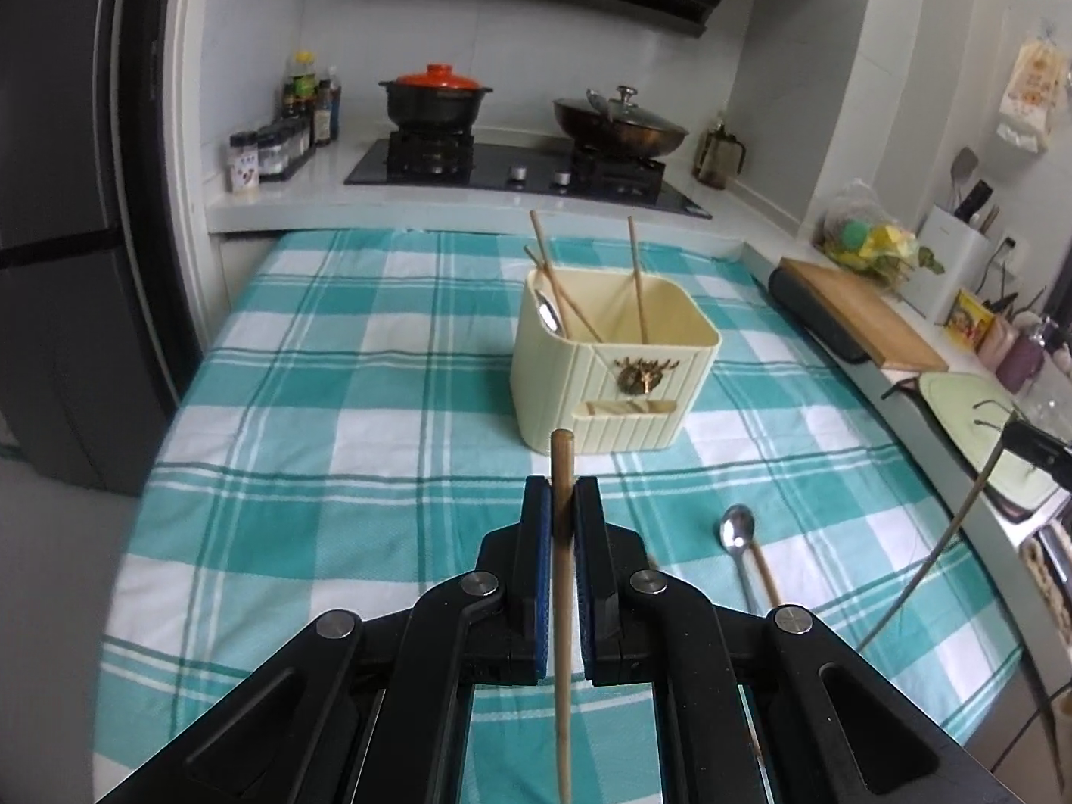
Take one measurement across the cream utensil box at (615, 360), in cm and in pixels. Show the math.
Physical size ≈ 17.6 cm
Edge pixels: (610, 452), (620, 271)
Size in pixels = sqrt((620 - 610)^2 + (452 - 271)^2) = 181 px
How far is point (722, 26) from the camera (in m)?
1.036
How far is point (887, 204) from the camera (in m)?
0.869
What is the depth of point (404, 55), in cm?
96.3
